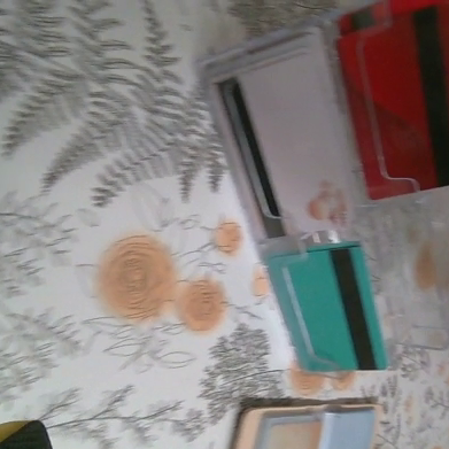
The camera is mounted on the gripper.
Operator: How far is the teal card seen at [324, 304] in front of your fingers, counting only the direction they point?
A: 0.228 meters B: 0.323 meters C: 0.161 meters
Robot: C
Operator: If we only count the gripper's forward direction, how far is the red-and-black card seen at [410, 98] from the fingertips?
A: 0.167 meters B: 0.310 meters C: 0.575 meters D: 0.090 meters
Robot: A
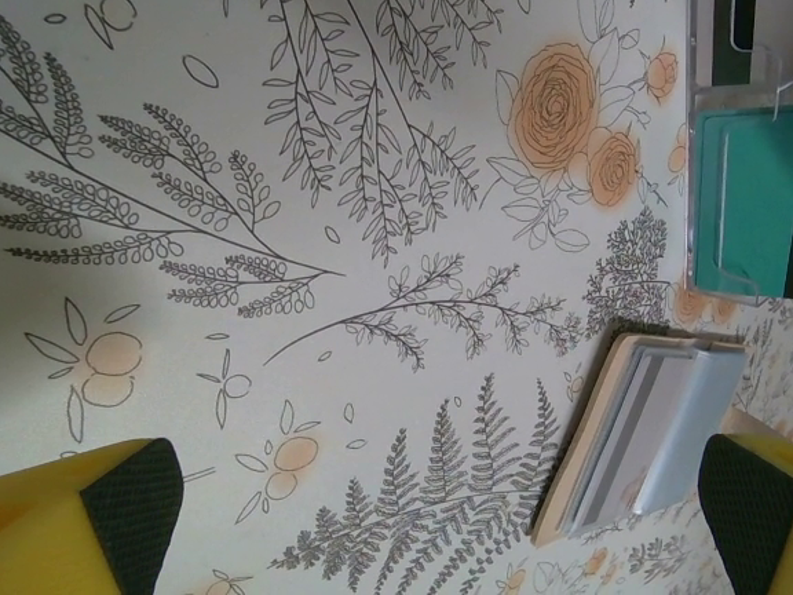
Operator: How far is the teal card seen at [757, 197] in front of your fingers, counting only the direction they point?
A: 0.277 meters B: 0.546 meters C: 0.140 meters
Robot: C
